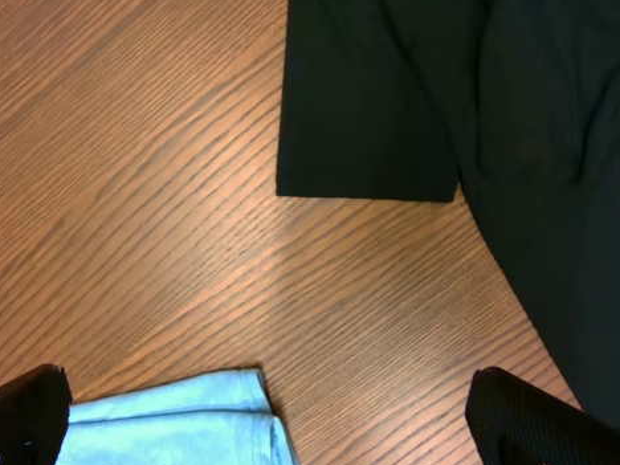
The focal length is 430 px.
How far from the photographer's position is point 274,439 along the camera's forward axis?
348 mm

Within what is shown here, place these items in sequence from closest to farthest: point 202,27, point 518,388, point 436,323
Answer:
point 518,388 < point 202,27 < point 436,323

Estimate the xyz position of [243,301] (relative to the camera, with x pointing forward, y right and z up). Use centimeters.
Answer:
(33.9, -5.4, -5.5)

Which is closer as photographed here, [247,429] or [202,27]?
[202,27]

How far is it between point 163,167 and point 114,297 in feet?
0.373

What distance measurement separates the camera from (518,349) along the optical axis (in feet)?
1.138

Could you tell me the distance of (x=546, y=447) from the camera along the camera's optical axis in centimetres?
7.4

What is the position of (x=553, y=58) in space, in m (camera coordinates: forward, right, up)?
(0.323, 0.173, 0.124)

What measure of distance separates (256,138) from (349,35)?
102mm

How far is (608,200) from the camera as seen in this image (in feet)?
1.101

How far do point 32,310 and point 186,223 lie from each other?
15.2cm

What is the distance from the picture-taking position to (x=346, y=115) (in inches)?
12.82

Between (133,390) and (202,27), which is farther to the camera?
(133,390)

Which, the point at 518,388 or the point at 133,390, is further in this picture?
the point at 133,390

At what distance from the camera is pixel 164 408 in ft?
1.136

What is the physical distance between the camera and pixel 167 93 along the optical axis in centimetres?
32.2

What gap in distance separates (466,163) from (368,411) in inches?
8.15

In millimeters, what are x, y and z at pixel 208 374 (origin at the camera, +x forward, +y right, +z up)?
(344, -83, -116)

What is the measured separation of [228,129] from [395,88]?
0.421 ft

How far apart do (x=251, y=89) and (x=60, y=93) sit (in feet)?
0.498

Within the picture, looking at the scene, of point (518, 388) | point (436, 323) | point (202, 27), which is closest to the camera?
point (518, 388)

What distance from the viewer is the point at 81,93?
320mm

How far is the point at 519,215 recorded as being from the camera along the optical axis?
334mm
